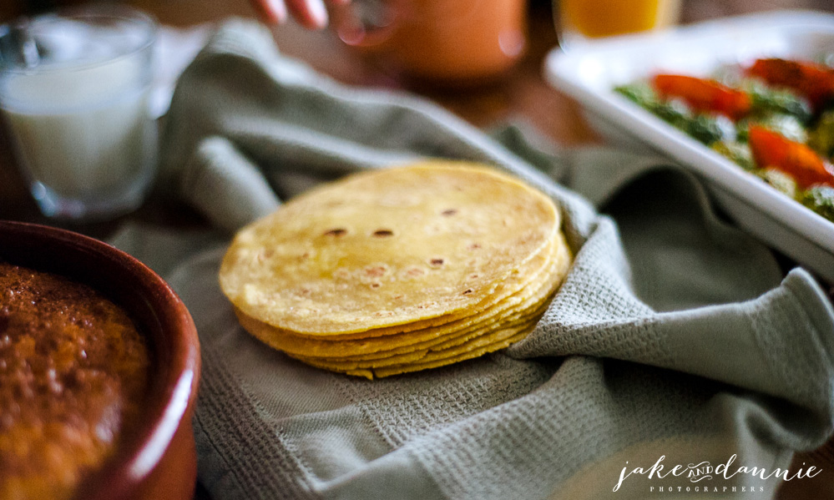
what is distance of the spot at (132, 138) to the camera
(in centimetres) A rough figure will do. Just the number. 47
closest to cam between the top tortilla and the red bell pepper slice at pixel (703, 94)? top tortilla
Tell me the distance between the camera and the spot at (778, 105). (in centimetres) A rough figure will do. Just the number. 48
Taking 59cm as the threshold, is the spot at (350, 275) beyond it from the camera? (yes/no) no
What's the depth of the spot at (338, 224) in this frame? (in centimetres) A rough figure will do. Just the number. 39
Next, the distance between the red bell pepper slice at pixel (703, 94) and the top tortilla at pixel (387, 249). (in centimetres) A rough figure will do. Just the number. 24
